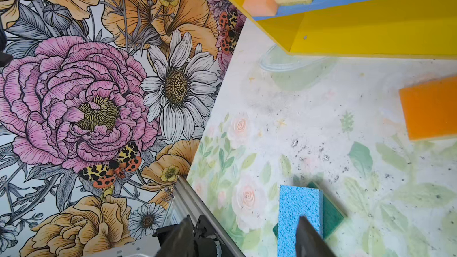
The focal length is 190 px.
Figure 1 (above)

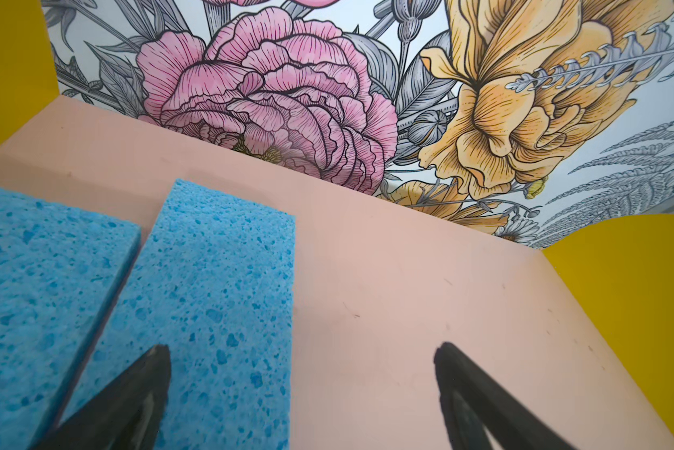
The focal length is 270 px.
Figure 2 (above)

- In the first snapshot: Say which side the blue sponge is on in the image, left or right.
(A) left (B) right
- (B)
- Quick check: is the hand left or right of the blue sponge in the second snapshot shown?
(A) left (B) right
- (B)
